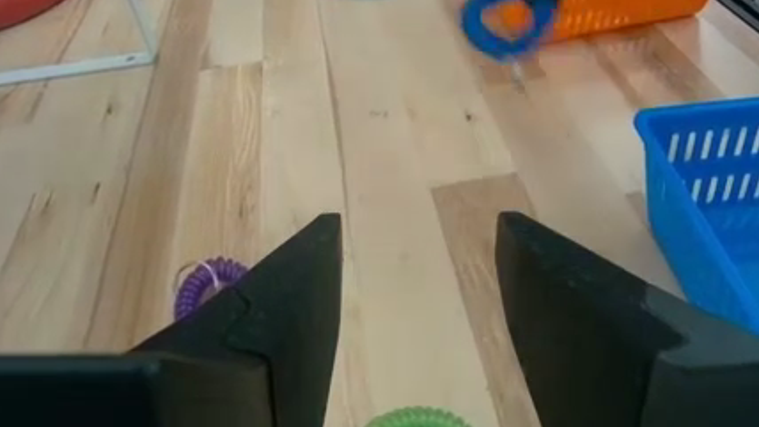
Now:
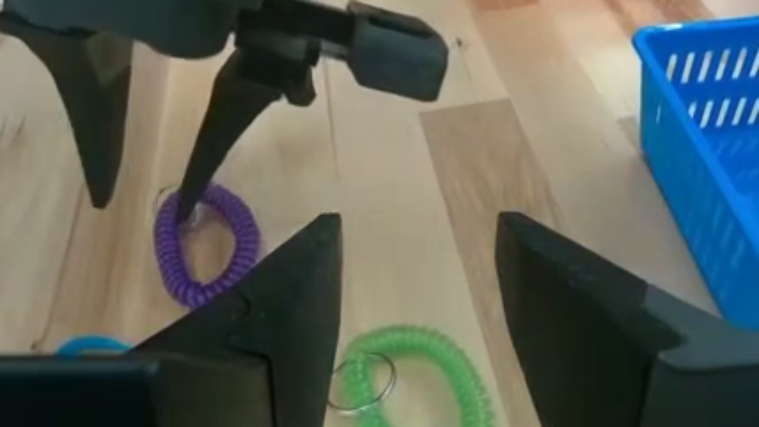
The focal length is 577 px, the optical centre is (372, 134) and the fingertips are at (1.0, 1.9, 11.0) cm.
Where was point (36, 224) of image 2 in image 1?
[61, 299]
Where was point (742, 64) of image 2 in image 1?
[743, 142]
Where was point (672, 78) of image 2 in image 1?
[675, 157]
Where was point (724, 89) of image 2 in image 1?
[727, 166]
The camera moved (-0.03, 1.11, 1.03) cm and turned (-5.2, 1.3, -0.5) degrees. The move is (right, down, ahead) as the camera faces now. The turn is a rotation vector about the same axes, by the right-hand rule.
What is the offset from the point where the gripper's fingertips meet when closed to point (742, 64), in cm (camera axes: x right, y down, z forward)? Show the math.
Match in image 1: (743, 142)
Lens distortion: small
Without the rotation = (743, 142) rotated by (5.2, -1.3, 0.5) degrees = (726, 93)
Parallax in y = 93 - 64 = 29 px
Pixels from centre = 93 - 134 = -41 px
Depth = (focal length * move down - pixels from centre * move ahead) / parallax = (577 * 1.11 - (-41) * 1.03) / 29 = (640.47 - (-42.23)) / 29 = 682.7 / 29 = 23.5 cm
Right of the camera = (x - centre x) * depth / focal length = (742 - 372) * 23.5 / 577 = 15.1 cm
Down from the camera = (y - centre y) * depth / focal length = (64 - 134) * 23.5 / 577 = -2.9 cm
Offset = (right, down, depth) - fingertips = (15.1, -2.9, 23.5) - (1.0, 1.9, 11.0) = (14.1, -4.8, 12.5) cm
If I closed now, would that point be between the fingertips? no
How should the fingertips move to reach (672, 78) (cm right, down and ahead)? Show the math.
Match in image 1: (675, 157)
Lens distortion: small
Without the rotation = (675, 157) rotated by (5.2, -1.3, 0.5) degrees = (659, 107)
Parallax in y = 107 - 78 = 29 px
Pixels from centre = 107 - 134 = -27 px
Depth = (focal length * move down - pixels from centre * move ahead) / parallax = (577 * 1.11 - (-27) * 1.03) / 29 = (640.47 - (-27.81)) / 29 = 668.28 / 29 = 23.0 cm
Right of the camera ~ 12.1 cm
Down from the camera ~ -2.3 cm
Offset = (right, down, depth) - fingertips = (12.1, -2.3, 23.0) - (1.0, 1.9, 11.0) = (11.1, -4.2, 12.0) cm
If I closed now, would that point be between the fingertips? no
